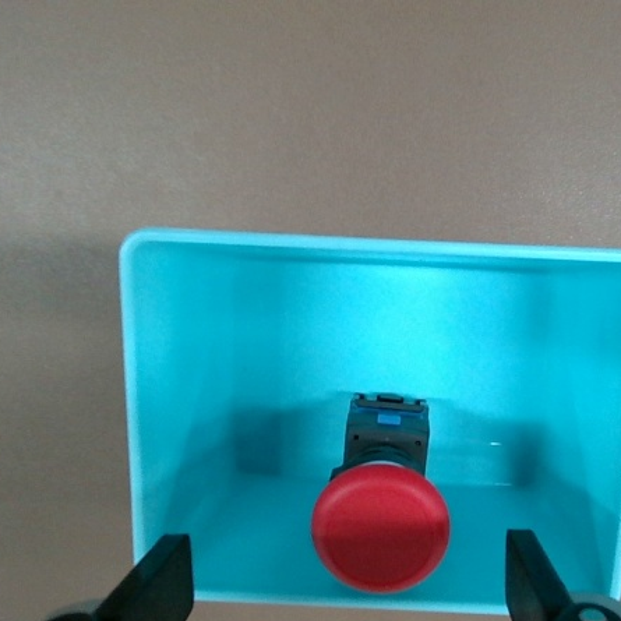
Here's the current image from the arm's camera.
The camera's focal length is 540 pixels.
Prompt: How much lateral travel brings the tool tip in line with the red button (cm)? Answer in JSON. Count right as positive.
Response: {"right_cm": 0.9}

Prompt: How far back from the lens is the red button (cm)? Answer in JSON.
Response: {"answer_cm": 15.6}

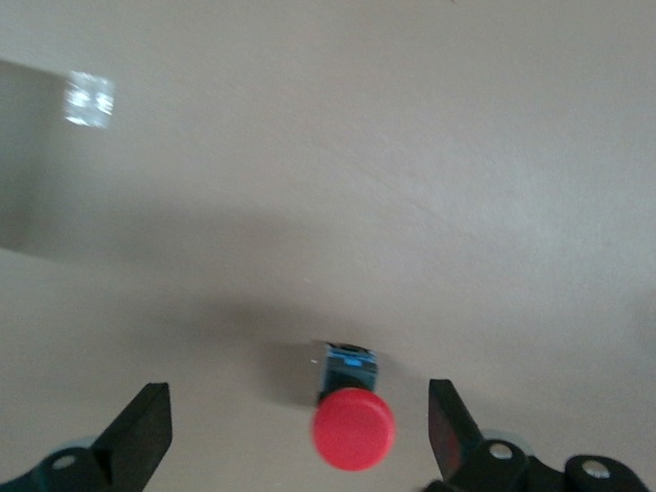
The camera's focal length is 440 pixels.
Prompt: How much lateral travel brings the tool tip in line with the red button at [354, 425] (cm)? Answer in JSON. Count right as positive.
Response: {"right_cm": 2.2}

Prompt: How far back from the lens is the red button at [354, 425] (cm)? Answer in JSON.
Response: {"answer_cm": 20.6}

